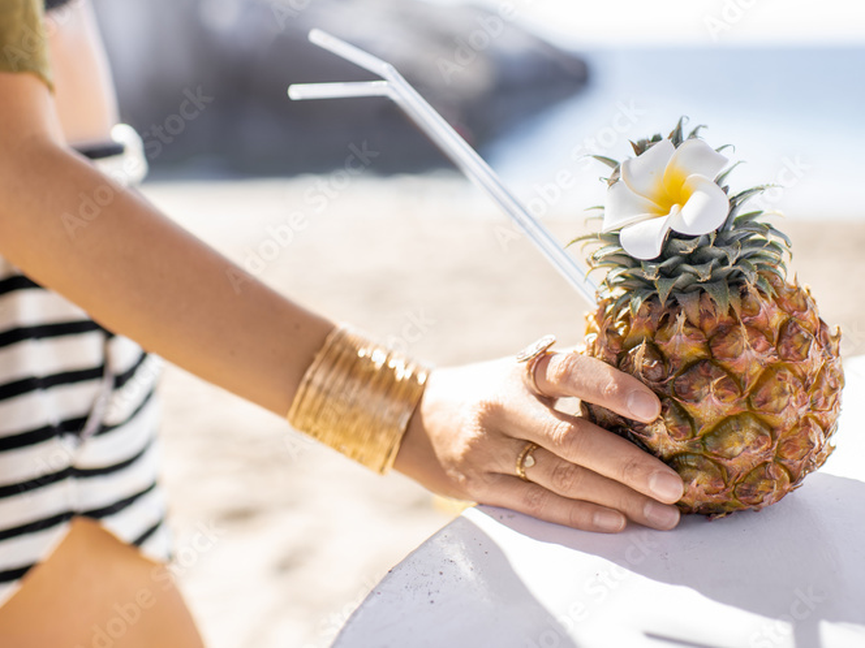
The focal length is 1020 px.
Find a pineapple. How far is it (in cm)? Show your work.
Pixel: (718, 357)
Edge pixels: (636, 142), (773, 501)
Apparent size = sqrt((773 - 636)^2 + (501 - 142)^2) = 384 px
Physical size ≈ 17.8 cm
Distance from the camera = focal length * physical size / apparent size = 1020 * 17.8 / 384 = 47.3 cm
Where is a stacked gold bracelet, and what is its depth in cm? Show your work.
Pixel: (358, 398)
Edge pixels: (328, 335), (390, 469)
Apparent size = sqrt((390 - 328)^2 + (469 - 335)^2) = 148 px
Physical size ≈ 7.4 cm
Distance from the camera = focal length * physical size / apparent size = 1020 * 7.4 / 148 = 51.0 cm
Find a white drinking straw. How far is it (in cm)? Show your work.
Pixel: (443, 142)
Edge pixels: (310, 33), (597, 293)
Apparent size = sqrt((597 - 310)^2 + (293 - 33)^2) = 387 px
Physical size ≈ 20.1 cm
Distance from the camera = focal length * physical size / apparent size = 1020 * 20.1 / 387 = 53.0 cm
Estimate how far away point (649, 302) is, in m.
0.48
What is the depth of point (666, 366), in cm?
47.1
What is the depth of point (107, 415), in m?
0.63
